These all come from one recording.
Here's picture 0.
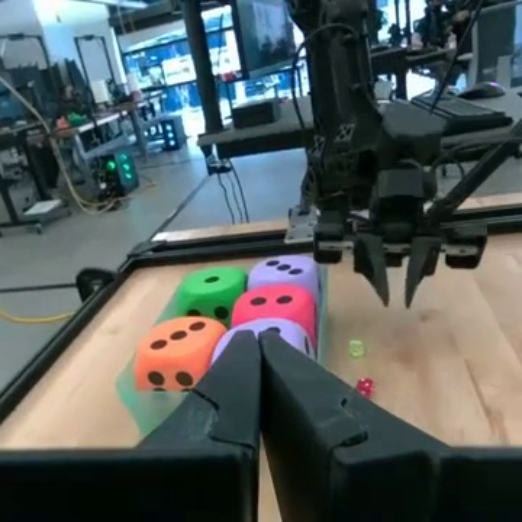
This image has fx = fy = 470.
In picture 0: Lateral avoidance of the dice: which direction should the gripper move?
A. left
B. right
B

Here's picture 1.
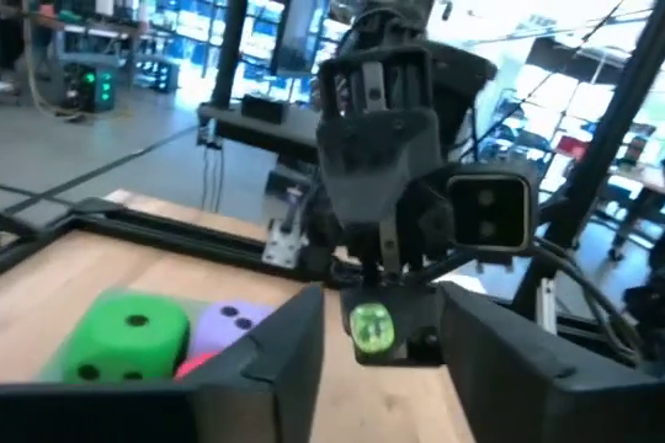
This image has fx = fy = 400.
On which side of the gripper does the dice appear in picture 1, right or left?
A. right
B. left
B

